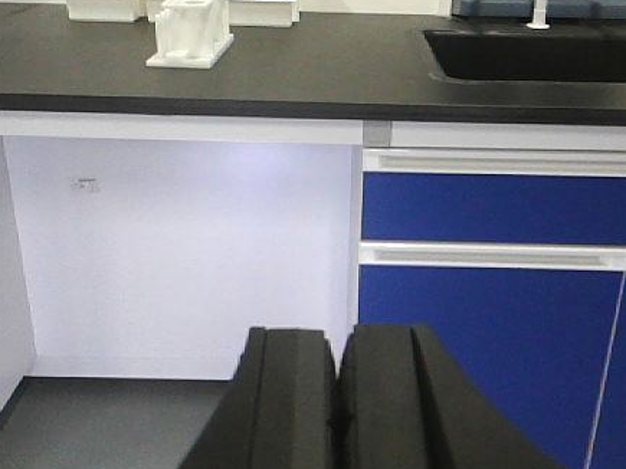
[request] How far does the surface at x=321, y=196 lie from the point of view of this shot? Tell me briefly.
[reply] Roughly 4.6ft from the viewpoint.
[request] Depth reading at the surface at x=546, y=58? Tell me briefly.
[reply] Somewhere near 4.7ft.
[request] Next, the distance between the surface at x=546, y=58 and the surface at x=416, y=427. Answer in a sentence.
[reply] They're about 4.8ft apart.
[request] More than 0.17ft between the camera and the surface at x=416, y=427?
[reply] yes
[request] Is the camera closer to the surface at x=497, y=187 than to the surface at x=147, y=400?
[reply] yes
